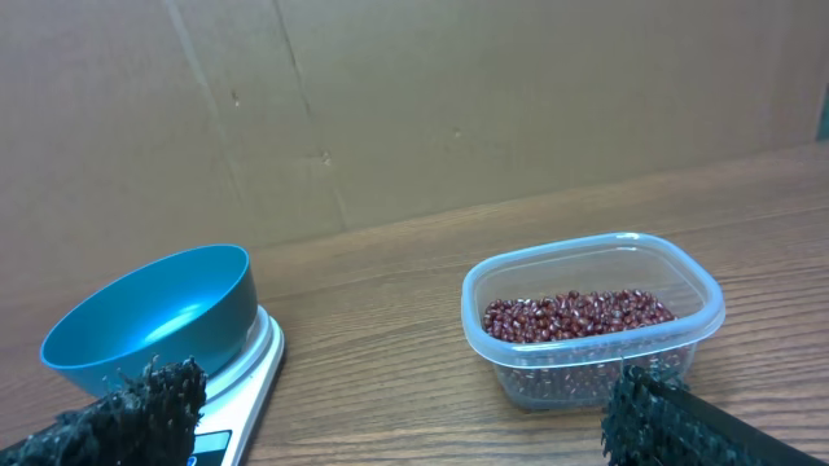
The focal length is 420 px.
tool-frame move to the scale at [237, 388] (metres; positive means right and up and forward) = (-0.145, -0.193, 0.190)
